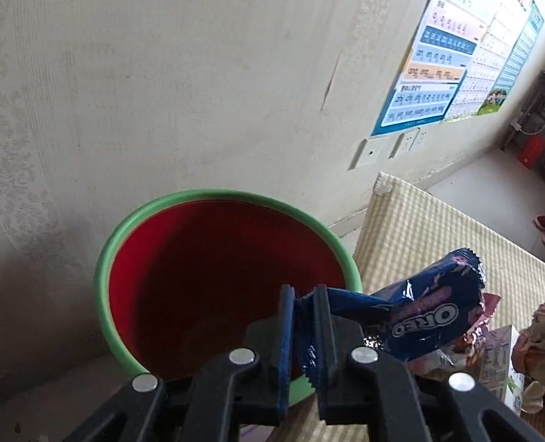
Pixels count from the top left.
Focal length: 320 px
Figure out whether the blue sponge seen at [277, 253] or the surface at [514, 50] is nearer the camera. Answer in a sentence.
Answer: I can't answer that: there isn't a blue sponge in the photo.
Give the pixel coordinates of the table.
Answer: [435, 243]
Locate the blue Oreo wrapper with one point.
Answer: [414, 314]
